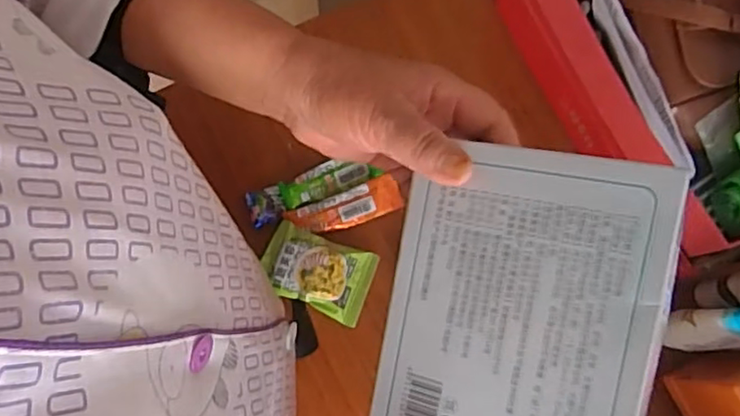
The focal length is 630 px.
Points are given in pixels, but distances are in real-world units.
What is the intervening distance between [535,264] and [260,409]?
149 mm

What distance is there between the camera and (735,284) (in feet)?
1.635

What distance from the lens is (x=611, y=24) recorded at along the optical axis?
46.2cm

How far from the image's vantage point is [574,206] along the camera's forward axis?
293mm

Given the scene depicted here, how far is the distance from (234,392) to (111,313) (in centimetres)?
8.9

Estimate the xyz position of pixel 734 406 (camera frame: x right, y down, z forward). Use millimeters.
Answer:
(248, 136, 432)

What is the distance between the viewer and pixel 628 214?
0.283 metres

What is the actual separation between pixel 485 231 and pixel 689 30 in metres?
0.261

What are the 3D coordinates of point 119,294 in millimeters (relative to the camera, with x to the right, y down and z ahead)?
(-89, 30, 217)

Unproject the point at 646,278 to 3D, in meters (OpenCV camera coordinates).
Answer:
(0.122, 0.031, 0.280)

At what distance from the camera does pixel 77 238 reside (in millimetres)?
204

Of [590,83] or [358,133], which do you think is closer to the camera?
[358,133]

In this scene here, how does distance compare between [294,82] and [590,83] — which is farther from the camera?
[590,83]

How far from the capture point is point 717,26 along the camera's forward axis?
0.449 m

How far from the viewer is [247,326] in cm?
30.9

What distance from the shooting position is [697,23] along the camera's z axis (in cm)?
44.8

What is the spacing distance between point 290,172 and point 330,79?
25.8cm

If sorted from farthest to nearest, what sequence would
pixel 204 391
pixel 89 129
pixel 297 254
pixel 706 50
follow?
pixel 297 254 → pixel 706 50 → pixel 204 391 → pixel 89 129

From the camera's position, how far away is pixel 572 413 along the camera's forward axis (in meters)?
0.291

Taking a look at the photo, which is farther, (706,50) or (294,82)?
(706,50)

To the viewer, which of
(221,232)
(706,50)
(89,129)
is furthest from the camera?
(706,50)

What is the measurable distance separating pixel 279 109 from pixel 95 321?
181mm

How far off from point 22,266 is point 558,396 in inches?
9.15
